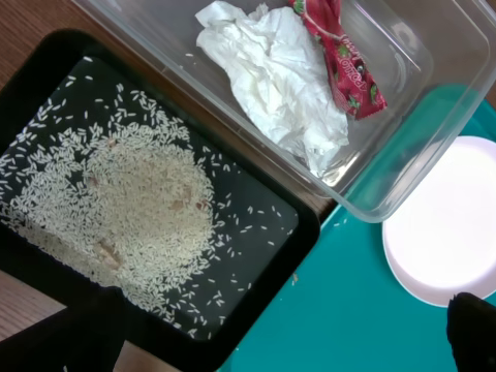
Determine whether the black tray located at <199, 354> is within 70 centimetres of the end-effector fingertips. Reply YES or NO. Answer: YES
Determine whether the plate located at <457, 231> is within 46 centimetres of the end-effector fingertips. Reply YES or NO. Answer: YES
Determine whether the white napkin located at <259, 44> is within 10 centimetres of the end-effector fingertips. Reply YES or NO. Answer: NO
Determine whether the red snack wrapper is within 50 centimetres of the end-effector fingertips. Reply YES or NO. Answer: YES
